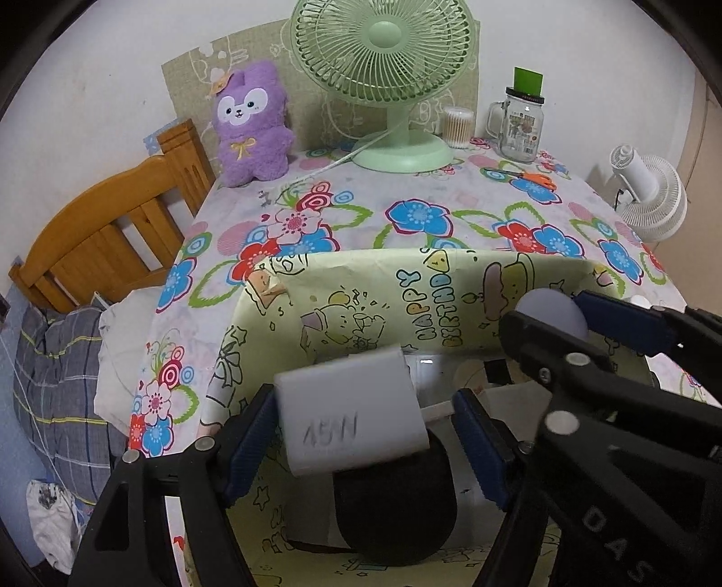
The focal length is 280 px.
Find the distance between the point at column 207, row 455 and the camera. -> 6.5 centimetres, roughly.
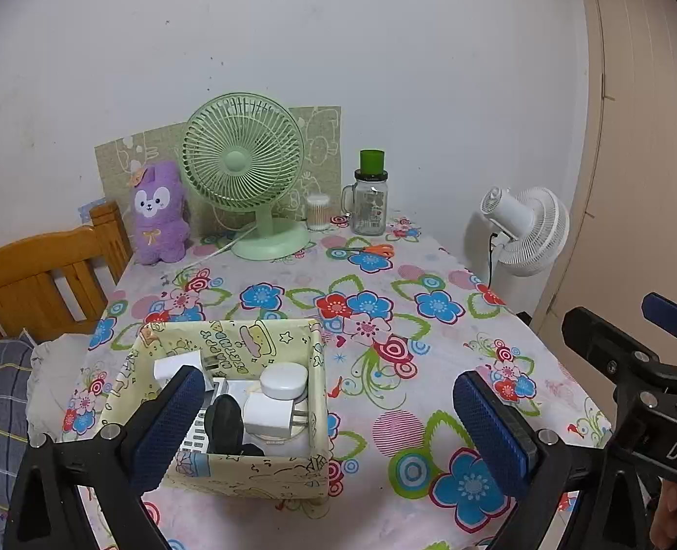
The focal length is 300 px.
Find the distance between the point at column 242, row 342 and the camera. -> 29.6 centimetres, roughly.
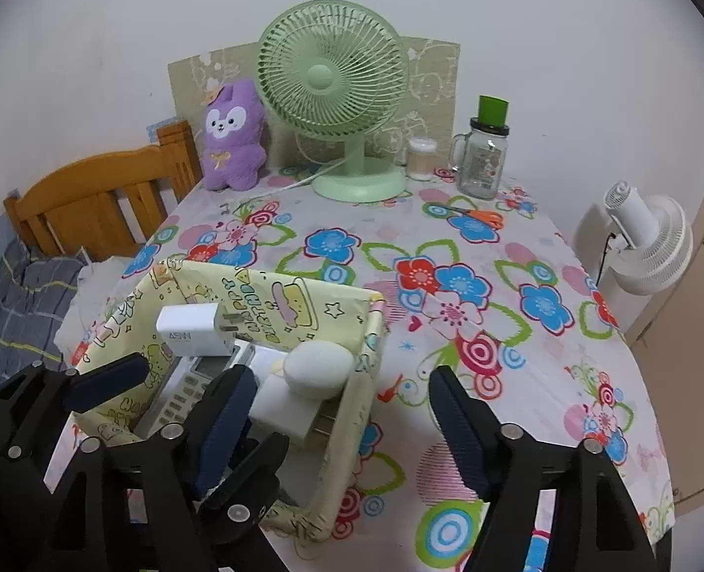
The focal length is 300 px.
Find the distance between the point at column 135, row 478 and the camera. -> 5.4 centimetres, roughly.
